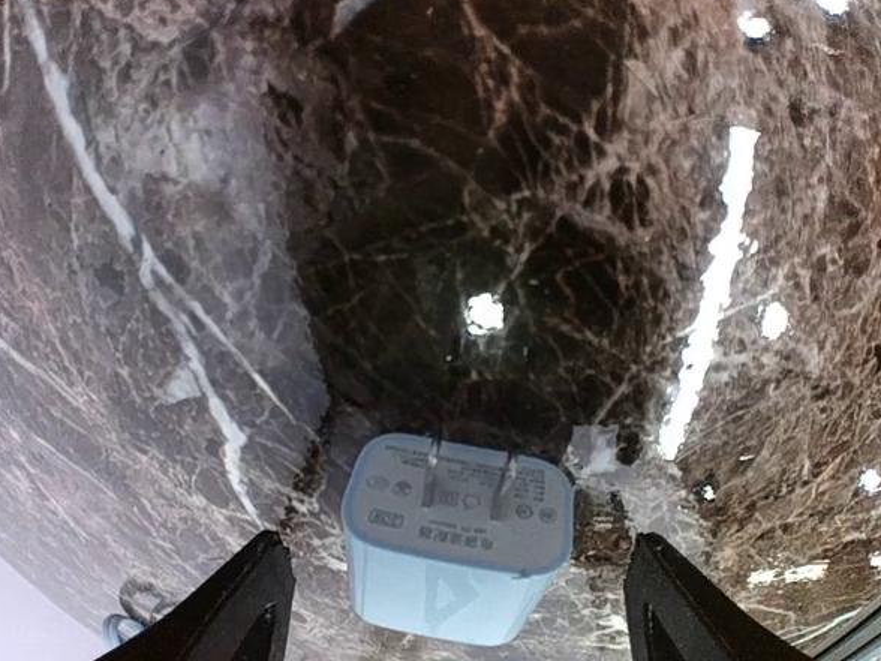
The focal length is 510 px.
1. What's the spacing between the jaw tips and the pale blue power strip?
The gap from the gripper tips to the pale blue power strip is around 0.016 metres.
